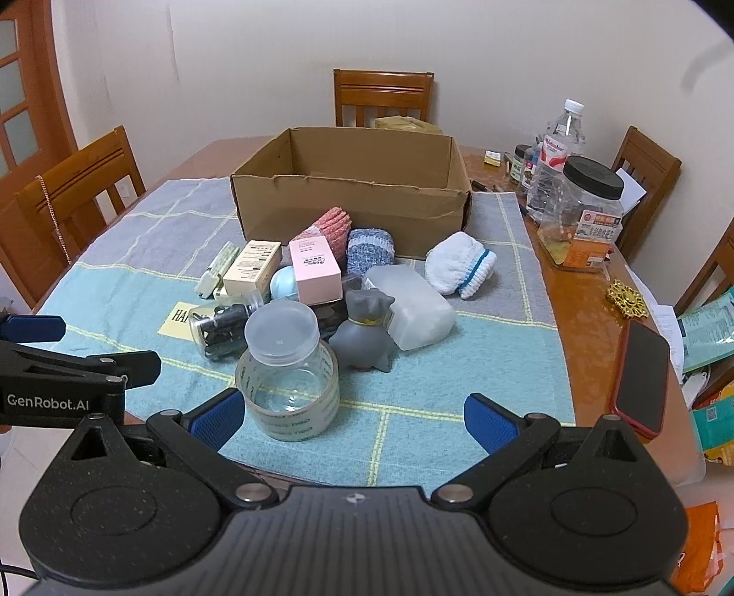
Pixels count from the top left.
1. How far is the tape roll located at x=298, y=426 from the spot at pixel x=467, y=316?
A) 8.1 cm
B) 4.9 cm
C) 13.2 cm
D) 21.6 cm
D
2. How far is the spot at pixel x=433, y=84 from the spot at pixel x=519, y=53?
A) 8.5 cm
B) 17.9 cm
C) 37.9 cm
C
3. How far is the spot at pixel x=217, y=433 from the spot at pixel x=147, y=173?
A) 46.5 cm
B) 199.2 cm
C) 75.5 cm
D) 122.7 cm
B
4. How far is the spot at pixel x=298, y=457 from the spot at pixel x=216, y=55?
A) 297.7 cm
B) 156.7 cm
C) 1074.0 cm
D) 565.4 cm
B
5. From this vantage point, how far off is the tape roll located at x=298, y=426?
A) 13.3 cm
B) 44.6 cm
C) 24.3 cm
C
